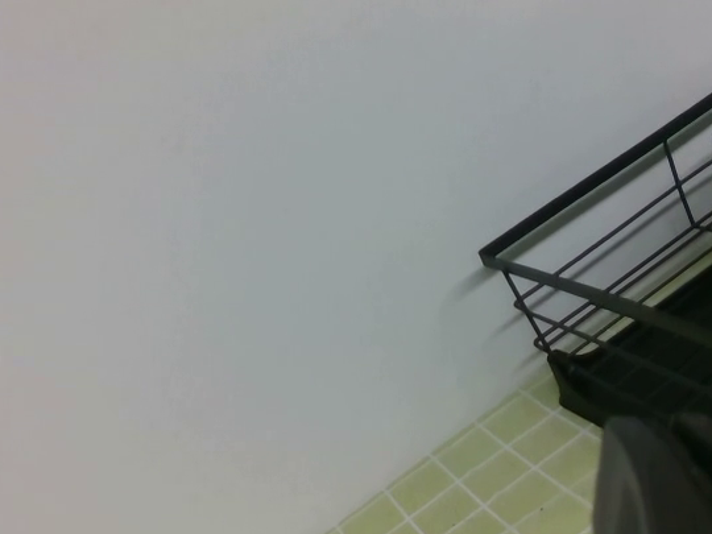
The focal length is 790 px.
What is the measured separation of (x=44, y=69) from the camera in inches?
17.54

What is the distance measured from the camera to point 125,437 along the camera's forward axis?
533 mm

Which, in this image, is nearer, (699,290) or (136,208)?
(136,208)

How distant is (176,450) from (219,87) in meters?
0.25

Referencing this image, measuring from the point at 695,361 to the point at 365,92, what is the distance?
332mm

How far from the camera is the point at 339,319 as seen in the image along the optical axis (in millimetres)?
577

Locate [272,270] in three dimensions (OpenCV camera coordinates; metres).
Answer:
(-0.057, 0.003, 0.541)

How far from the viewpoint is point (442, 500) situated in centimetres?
60.3

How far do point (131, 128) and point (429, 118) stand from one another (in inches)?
8.08

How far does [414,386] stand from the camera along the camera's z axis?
2.053 feet

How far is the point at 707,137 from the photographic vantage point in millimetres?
683

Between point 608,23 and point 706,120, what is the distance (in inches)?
5.52

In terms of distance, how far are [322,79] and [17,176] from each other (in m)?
0.20

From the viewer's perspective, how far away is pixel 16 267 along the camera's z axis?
0.47 meters

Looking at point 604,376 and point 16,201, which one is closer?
point 16,201

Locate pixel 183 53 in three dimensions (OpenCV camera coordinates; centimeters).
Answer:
(-10.2, -12.7, 47.5)

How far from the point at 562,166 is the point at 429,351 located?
0.582ft

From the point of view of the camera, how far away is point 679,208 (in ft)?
2.27

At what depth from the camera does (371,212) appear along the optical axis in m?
0.56

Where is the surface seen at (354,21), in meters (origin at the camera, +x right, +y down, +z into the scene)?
(-0.001, -0.158, 0.516)
